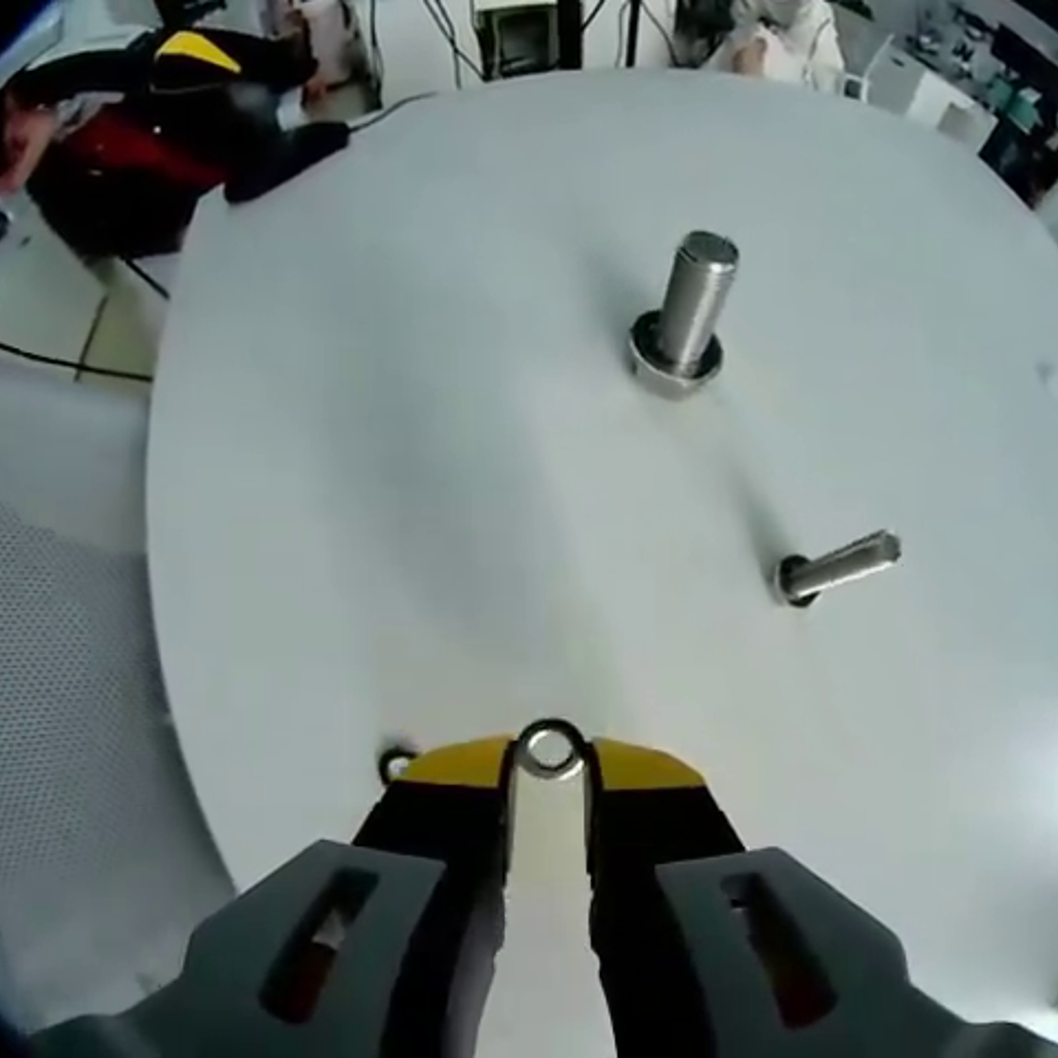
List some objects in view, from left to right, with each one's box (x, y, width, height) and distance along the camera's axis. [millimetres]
- silver metal bolt: [630, 231, 108, 168], 147 mm
- silver metal bolt: [776, 531, 126, 75], 136 mm

